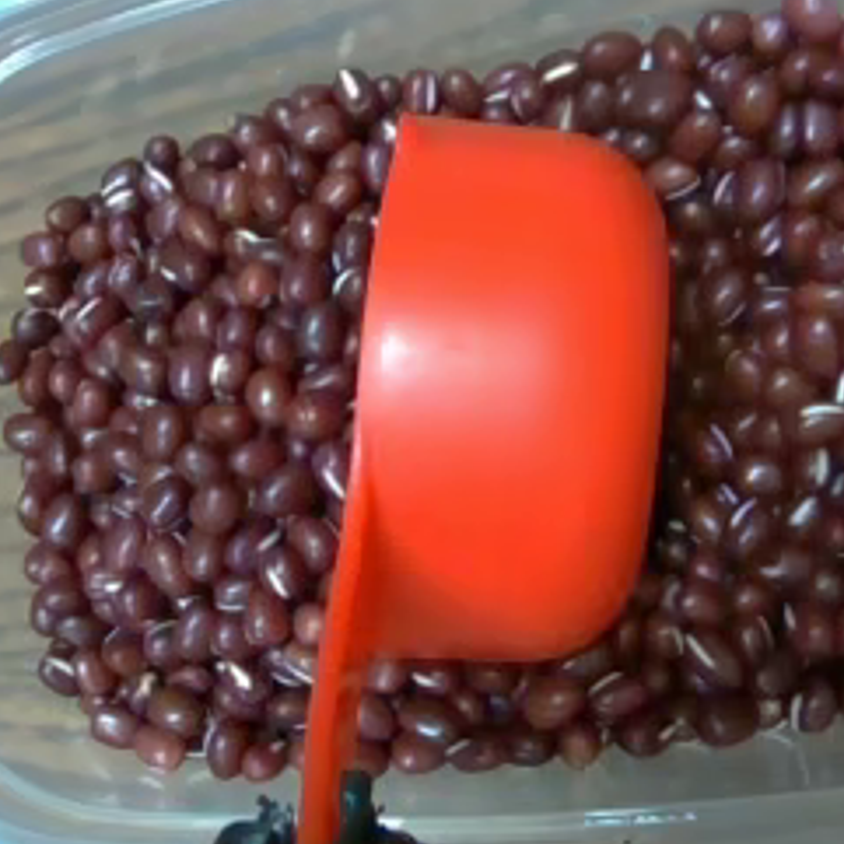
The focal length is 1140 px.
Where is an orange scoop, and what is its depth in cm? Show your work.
Location: (520, 288)
Edge pixels: (347, 486), (646, 528)
Size in pixels = √((646 - 347)² + (528 - 486)²) = 302 px
Physical size ≈ 3.0 cm
Distance from the camera = focal length · physical size / size in pixels = 1140 · 3.0 / 302 = 11.3 cm
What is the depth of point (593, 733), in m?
0.143
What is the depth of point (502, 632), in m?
0.115
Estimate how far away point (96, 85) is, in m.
0.213
